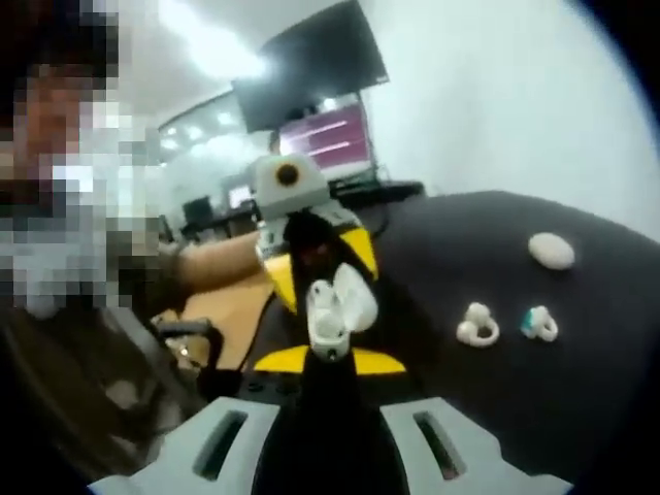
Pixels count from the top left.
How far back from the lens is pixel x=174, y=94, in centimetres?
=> 190.5 cm
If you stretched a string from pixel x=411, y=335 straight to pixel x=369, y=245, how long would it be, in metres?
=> 0.067 m
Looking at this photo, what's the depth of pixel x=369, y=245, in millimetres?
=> 148 mm
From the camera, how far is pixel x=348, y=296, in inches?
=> 4.5 in
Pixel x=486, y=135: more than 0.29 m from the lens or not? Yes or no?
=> Yes
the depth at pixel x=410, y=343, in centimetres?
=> 12.0 cm
